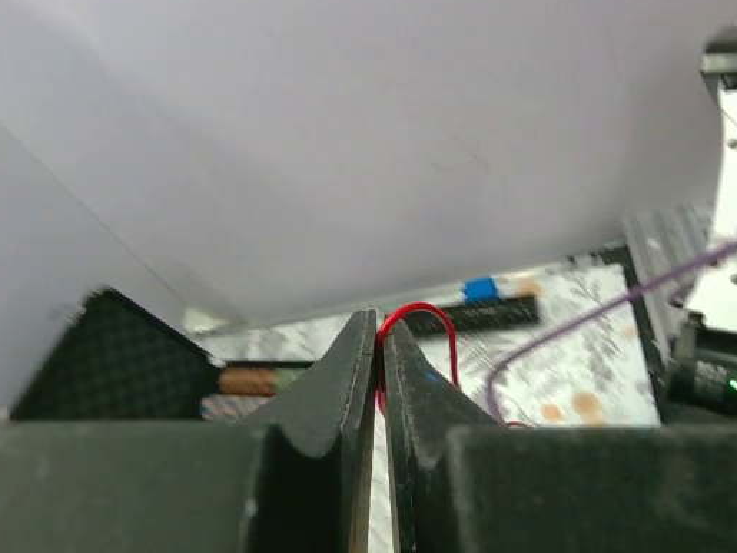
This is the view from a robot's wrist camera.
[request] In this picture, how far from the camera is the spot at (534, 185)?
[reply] 69.3 centimeters
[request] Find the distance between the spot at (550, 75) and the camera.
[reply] 57.5 centimeters
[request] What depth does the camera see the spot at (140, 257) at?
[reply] 92.6 centimeters
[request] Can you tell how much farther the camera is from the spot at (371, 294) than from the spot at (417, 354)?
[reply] 78.4 centimeters
